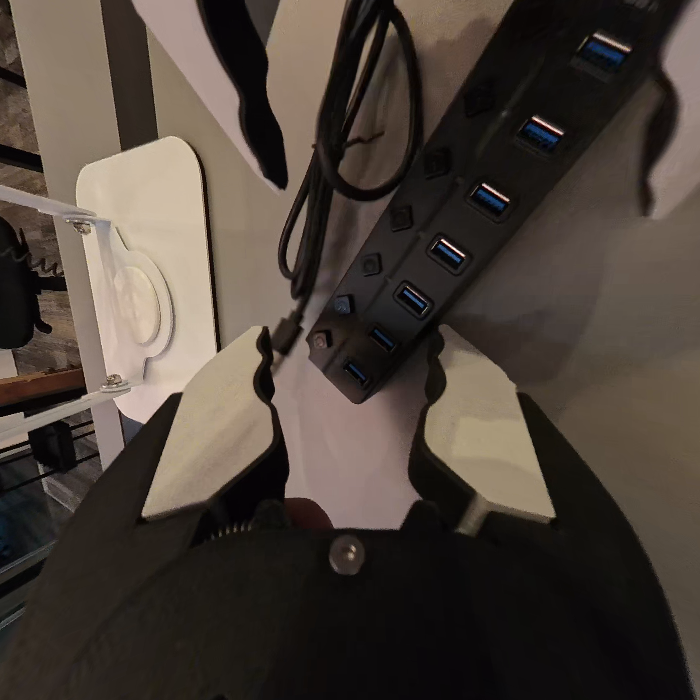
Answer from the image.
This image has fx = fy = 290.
**Question:** From the camera, how far is the plug seen at (288, 335)?
**Answer:** 0.174 m

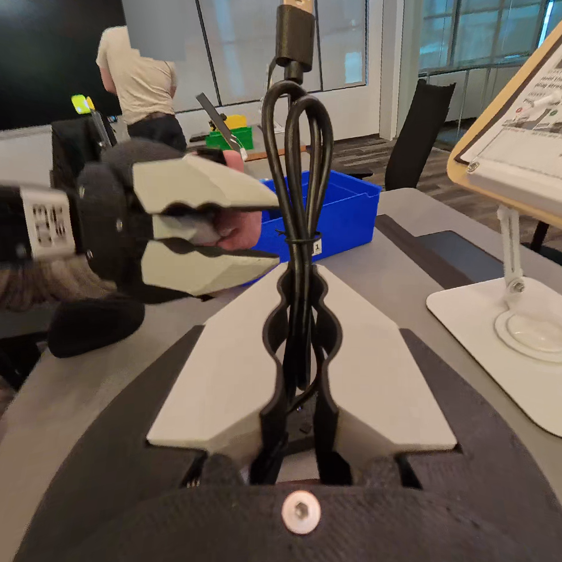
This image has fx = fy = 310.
**Question:** From the camera, how far is the bench seen at (432, 214)?
**Answer:** 0.662 m

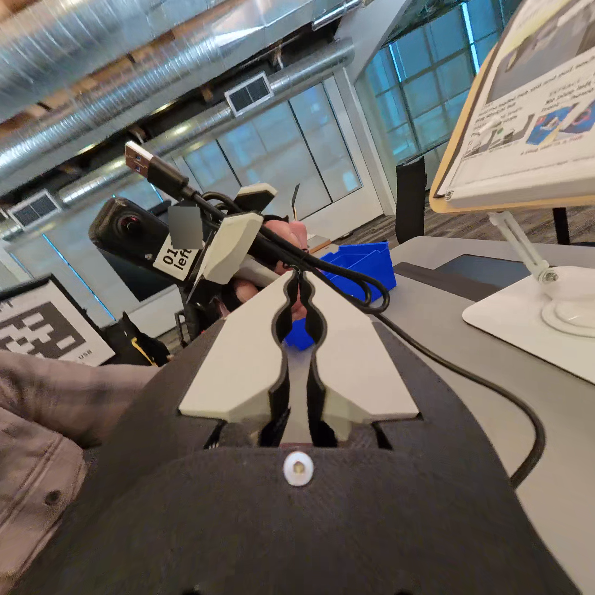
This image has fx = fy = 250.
**Question:** From the camera, how far is the white stand seen at (517, 245)?
**Answer:** 0.315 m

